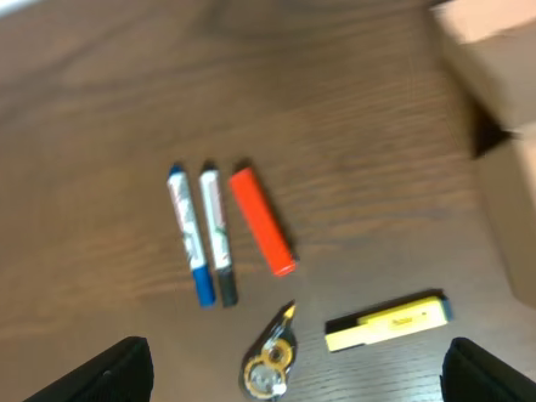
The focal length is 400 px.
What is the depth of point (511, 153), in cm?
28.1
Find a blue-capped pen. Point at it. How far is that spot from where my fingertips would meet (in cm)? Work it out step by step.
Where the fingertips would meet: at (289, 358), depth: about 9.5 cm
Blue-capped pen: at (178, 180), depth: about 38.7 cm
Ahead = object depth - fingertip depth = 38.7 - 9.5 = 29.2 cm
Right of the fingertips: about -11.2 cm
Down from the fingertips: about -7.2 cm
Straight-line distance = sqrt(ahead^2 + right^2 + down^2) = sqrt(29.2^2 + (-11.2)^2 + (-7.2)^2) = 32.1 cm
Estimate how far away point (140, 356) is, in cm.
9.1
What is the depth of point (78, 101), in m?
0.421
